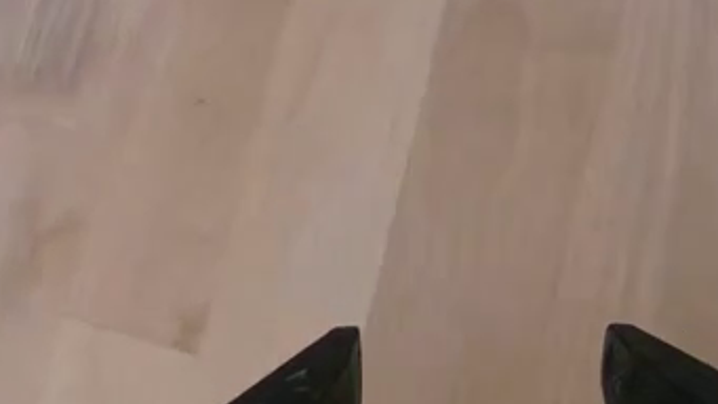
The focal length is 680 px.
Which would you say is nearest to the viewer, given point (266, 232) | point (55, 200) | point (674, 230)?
point (674, 230)

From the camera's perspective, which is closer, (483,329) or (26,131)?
(483,329)

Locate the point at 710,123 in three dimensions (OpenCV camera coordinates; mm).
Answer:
(87, -20, 163)

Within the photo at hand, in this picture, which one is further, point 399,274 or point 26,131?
point 26,131

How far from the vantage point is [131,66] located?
8.55 inches

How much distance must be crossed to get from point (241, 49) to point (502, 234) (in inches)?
3.72

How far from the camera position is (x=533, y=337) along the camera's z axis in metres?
0.17

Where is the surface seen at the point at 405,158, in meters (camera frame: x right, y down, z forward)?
(0.013, -0.011, 0.185)

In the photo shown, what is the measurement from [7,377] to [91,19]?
0.370 ft

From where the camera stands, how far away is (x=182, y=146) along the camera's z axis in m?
0.21

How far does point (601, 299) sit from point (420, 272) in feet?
0.15

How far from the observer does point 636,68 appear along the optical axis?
0.562 ft

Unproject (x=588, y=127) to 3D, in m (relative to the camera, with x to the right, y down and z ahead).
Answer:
(0.059, -0.019, 0.172)

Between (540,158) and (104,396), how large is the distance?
14.0cm

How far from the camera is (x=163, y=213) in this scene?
20.5 cm

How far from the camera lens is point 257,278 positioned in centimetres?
19.2

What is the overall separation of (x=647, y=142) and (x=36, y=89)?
18.4 cm

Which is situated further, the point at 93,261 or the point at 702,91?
the point at 93,261

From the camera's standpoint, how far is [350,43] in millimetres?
197

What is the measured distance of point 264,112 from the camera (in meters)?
0.20

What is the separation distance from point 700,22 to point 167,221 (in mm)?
155

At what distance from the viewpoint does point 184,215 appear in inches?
7.96

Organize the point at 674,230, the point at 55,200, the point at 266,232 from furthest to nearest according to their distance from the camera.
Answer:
1. the point at 55,200
2. the point at 266,232
3. the point at 674,230
